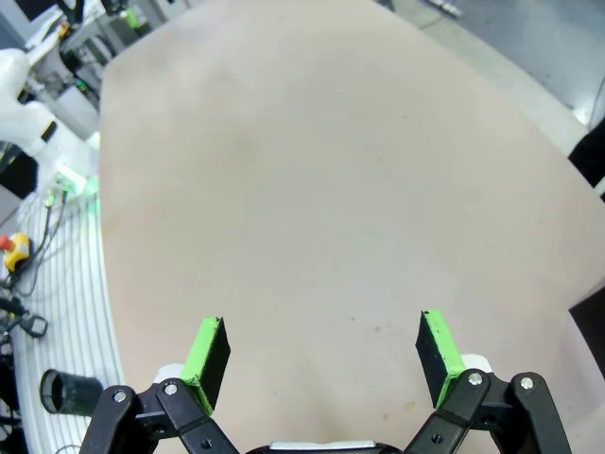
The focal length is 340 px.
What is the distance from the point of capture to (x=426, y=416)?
0.264 metres

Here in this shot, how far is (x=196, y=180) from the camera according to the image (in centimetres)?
45.3

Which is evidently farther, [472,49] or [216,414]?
[472,49]

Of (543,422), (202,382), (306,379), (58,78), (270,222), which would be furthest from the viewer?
(58,78)

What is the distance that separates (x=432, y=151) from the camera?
37.6 centimetres

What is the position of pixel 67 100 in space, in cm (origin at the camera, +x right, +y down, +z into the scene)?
(-159.2, -90.8, 181.8)

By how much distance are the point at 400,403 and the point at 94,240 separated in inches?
27.22

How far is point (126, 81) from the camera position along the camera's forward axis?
661 millimetres

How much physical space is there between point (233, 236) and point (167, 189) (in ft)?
0.476

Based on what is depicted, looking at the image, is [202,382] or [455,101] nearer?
[202,382]

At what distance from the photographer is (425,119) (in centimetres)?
39.8

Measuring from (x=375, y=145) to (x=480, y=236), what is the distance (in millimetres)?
166

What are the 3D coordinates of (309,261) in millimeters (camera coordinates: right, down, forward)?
(7, 28, 359)

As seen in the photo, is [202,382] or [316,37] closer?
[202,382]

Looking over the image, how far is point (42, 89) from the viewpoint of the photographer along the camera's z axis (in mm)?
1604

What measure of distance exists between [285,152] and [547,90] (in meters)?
1.677

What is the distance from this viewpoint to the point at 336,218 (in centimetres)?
37.2

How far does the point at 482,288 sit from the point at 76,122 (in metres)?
2.594

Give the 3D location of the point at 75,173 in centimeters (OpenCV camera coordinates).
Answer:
(-55.9, -15.0, 70.7)

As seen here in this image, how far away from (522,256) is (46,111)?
93.1cm

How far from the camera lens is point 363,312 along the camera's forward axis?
0.321 m

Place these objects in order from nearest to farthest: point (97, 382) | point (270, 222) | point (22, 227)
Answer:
point (270, 222) → point (97, 382) → point (22, 227)

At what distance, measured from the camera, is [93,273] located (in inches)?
24.82
